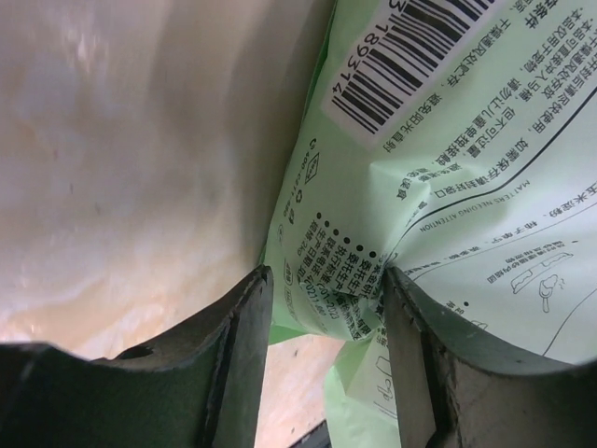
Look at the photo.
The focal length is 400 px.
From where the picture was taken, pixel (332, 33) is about 14 cm away.
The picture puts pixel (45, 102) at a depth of 10 cm.
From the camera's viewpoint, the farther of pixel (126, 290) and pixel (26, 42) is pixel (126, 290).
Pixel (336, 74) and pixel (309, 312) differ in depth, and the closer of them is pixel (336, 74).
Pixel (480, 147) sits 12 cm from the camera.
